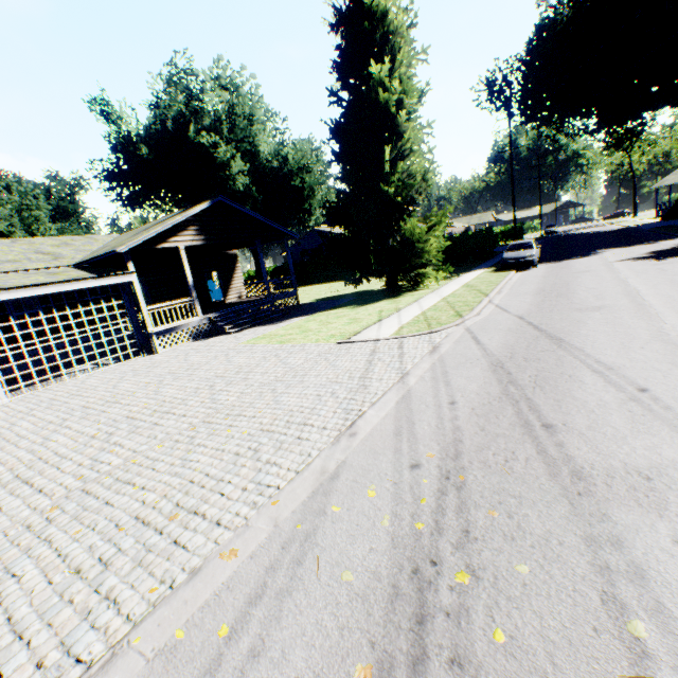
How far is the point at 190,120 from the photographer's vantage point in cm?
2872

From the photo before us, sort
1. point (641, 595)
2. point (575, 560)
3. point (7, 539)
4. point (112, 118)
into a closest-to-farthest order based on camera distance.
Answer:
point (641, 595) → point (575, 560) → point (7, 539) → point (112, 118)

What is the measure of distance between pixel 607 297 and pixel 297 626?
1241cm

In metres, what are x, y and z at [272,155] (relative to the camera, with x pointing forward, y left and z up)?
(32.50, 6.35, 17.62)

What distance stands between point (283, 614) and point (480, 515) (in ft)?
6.52

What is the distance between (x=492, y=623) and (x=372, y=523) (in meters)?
1.30

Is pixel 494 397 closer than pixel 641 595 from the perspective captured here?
No

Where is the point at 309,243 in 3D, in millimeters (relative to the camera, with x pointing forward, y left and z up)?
(44031, 3784, 12453)

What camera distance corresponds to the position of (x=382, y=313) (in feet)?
48.9

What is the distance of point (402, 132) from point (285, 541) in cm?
2068

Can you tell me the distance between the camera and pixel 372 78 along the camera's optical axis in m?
18.3

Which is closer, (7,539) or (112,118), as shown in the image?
(7,539)

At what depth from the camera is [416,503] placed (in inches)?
142

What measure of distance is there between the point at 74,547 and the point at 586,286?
51.7 ft

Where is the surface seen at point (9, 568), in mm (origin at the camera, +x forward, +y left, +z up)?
(3695, 3597, -2500)

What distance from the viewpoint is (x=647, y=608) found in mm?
2312

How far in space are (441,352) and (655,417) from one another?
426cm

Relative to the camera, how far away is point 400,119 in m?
19.2

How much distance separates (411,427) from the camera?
5.13 metres

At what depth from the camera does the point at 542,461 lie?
3912mm

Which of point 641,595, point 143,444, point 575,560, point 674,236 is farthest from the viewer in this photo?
point 674,236

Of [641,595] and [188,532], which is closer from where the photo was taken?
[641,595]

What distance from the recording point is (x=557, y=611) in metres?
2.39
